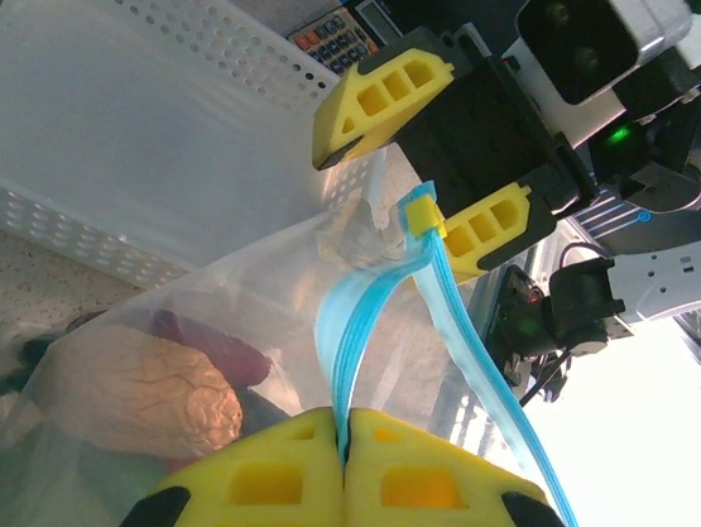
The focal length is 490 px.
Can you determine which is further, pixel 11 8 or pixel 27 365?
pixel 11 8

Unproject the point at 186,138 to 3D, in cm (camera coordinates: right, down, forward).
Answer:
(-14.9, -11.4, 44.0)

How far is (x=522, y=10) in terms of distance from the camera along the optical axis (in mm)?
181

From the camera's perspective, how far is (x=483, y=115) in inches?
8.50

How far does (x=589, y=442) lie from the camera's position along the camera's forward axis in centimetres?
63.8

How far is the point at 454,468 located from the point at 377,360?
414mm

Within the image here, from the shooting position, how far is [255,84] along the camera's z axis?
48.8 cm

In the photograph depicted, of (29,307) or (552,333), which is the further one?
(552,333)

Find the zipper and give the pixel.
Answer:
[344,321]

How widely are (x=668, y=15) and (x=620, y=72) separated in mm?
19

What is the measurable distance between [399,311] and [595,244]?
0.494 meters

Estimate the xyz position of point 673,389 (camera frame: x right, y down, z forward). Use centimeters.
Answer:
(54.0, 21.1, 83.0)

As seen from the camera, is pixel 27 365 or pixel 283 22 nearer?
pixel 27 365

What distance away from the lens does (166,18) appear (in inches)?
17.17

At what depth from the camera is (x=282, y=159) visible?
0.499 m

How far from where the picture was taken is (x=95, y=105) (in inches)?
15.69

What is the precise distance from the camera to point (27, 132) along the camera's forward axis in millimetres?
359
